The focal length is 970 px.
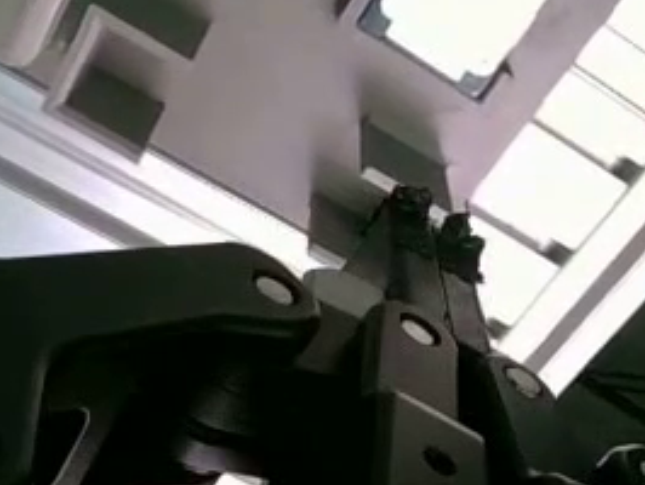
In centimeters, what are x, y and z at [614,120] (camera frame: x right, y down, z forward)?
(10.2, -4.2, 33.9)

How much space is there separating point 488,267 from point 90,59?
16.3cm

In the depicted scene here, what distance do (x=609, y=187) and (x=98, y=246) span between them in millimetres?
195

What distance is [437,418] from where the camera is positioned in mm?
99

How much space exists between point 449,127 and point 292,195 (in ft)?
0.200

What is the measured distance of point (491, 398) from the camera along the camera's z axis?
121 mm

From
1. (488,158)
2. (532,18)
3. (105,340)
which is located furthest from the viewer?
(488,158)

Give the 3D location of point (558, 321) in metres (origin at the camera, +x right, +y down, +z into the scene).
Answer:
(0.093, 0.031, 0.376)

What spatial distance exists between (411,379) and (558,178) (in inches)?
9.99

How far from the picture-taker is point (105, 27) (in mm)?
287

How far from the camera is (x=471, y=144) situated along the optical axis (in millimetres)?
338

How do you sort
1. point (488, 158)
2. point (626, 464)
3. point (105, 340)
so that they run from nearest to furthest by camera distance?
point (105, 340) < point (626, 464) < point (488, 158)

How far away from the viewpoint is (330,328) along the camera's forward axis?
0.411 ft

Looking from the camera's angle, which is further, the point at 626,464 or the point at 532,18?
the point at 532,18

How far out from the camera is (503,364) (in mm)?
130

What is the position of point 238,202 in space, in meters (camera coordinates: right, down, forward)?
(-0.031, -0.014, 0.358)

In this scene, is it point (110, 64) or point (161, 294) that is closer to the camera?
point (161, 294)

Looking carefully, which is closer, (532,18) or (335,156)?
(532,18)

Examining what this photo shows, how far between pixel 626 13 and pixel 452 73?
6.3 centimetres

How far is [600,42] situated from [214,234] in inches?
6.02

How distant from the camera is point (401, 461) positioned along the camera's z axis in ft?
0.293

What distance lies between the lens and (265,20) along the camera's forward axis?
0.321 metres

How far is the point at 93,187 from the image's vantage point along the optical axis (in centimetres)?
35.8
